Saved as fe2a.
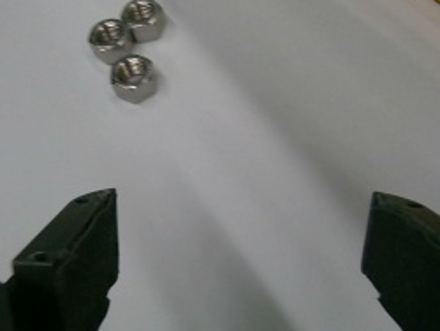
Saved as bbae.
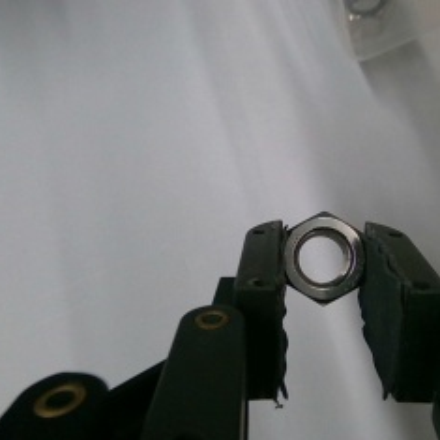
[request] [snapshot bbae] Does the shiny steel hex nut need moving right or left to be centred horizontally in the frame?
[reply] left
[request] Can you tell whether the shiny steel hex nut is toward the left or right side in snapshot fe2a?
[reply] left
